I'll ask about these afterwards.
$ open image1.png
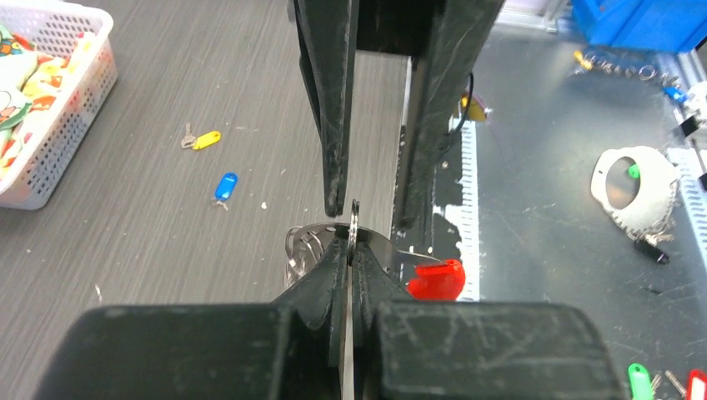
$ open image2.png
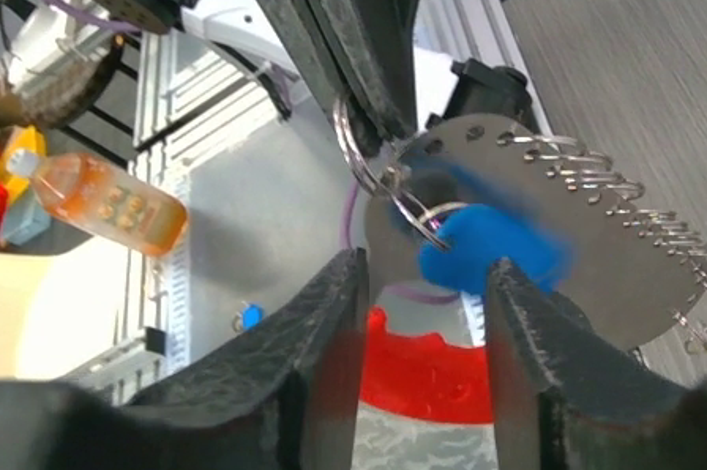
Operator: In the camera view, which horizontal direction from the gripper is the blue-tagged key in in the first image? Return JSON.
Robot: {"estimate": "left"}
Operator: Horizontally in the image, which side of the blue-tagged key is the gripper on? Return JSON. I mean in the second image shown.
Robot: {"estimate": "left"}
